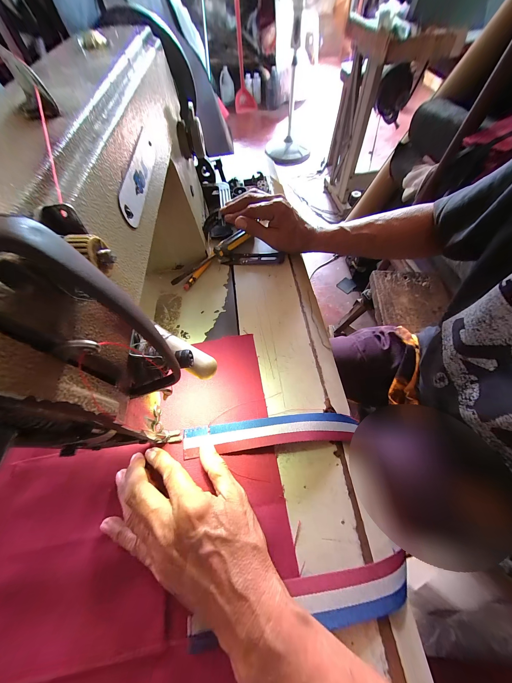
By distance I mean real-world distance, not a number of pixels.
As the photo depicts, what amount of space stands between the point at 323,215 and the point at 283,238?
1594mm

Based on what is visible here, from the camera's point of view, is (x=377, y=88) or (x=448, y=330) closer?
(x=448, y=330)

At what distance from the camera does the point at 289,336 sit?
0.293 meters

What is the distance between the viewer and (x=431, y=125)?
830 mm

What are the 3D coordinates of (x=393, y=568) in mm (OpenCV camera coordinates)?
(119, 197, 190)

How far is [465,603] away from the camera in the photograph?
1.519 feet

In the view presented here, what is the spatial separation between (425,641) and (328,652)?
523 mm

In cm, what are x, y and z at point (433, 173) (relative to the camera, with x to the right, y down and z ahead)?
(57.0, -54.1, 70.5)

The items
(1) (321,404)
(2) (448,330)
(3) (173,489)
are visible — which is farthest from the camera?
(2) (448,330)

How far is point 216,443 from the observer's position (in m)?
0.230

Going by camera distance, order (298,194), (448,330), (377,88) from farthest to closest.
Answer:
1. (298,194)
2. (377,88)
3. (448,330)

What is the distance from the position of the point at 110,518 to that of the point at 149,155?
320mm

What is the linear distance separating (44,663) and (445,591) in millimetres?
743

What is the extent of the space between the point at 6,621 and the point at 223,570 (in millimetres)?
196

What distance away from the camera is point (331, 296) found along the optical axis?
1292 mm

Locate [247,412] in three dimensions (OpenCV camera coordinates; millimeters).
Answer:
(-10, 79, 245)

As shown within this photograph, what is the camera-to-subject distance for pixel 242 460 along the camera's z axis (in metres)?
0.223

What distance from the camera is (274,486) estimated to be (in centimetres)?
21.3

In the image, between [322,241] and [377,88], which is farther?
[377,88]

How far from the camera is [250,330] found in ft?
0.979

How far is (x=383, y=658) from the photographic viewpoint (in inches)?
6.37

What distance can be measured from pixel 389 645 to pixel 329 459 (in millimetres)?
127

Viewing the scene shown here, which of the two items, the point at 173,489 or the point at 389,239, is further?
the point at 389,239
